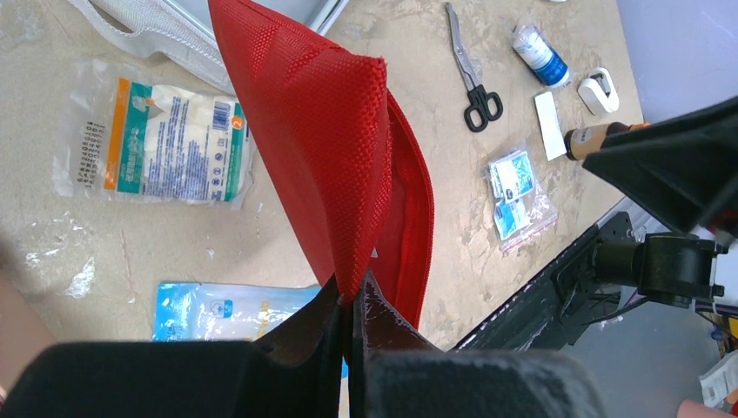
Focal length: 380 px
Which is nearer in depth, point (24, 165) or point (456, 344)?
That's point (24, 165).

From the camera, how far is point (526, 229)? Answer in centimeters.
48.6 centimeters from the camera.

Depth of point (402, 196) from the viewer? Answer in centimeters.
The camera is 15.2 centimeters from point (402, 196).

